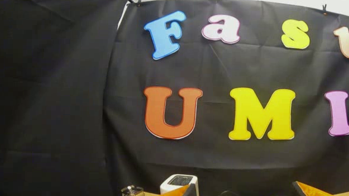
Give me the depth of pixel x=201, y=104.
Estimated at 0.926 meters.
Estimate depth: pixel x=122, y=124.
About 0.980 meters from the camera.
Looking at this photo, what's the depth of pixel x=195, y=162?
About 0.869 meters from the camera.
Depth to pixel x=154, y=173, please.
The camera is 0.909 meters from pixel x=154, y=173.
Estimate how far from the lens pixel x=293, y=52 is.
It's roughly 0.856 meters from the lens.
